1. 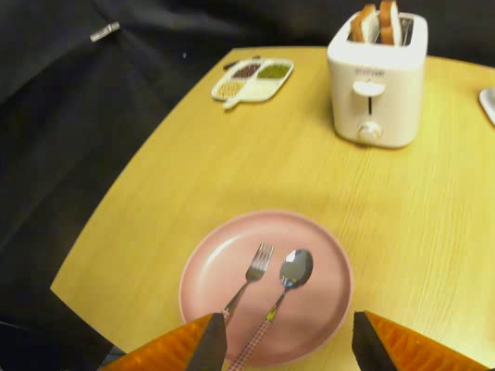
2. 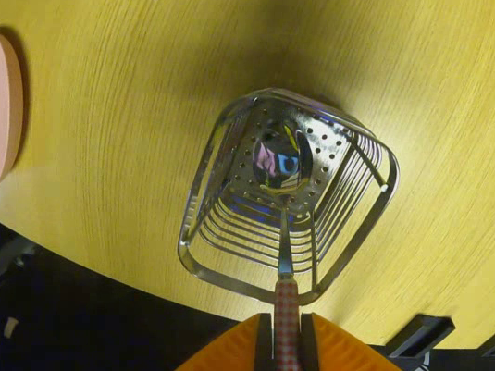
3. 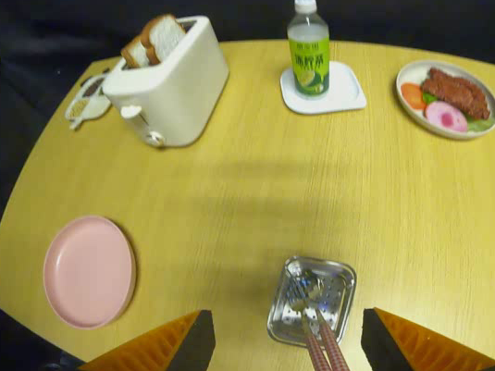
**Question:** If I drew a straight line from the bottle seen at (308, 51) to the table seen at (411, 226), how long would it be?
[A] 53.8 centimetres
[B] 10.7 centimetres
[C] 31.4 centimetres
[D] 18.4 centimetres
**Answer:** C

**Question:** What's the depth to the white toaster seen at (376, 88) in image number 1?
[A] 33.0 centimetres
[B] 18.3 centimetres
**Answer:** A

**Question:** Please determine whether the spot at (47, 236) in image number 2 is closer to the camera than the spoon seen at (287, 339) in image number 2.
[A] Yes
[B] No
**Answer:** B

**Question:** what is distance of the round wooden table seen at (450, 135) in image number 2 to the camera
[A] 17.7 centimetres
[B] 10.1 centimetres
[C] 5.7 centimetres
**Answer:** A

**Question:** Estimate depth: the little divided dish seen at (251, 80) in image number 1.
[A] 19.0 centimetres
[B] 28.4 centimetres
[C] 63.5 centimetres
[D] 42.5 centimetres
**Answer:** C

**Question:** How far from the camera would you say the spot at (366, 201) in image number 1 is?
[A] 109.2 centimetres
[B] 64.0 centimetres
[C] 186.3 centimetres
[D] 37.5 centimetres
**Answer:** D

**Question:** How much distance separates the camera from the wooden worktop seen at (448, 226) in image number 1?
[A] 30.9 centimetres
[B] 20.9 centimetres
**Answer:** A

